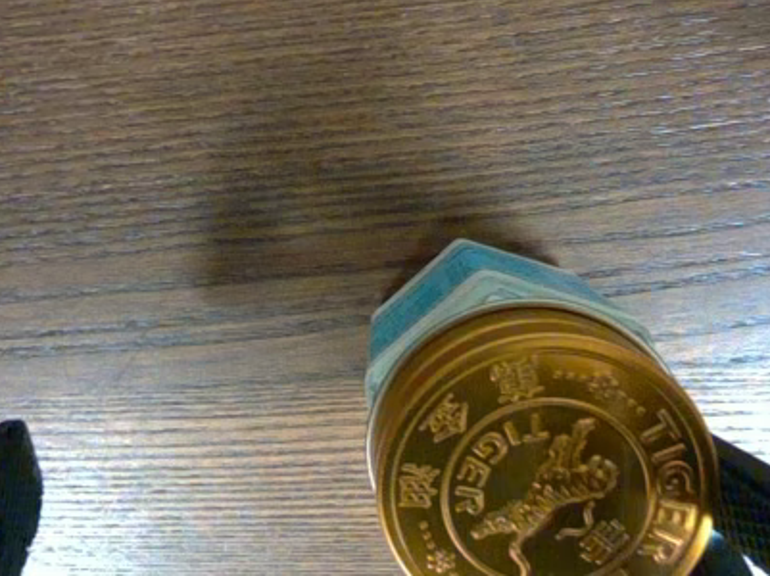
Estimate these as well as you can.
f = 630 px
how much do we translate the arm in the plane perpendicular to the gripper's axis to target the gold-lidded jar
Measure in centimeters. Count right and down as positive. [2.5, -1.5]
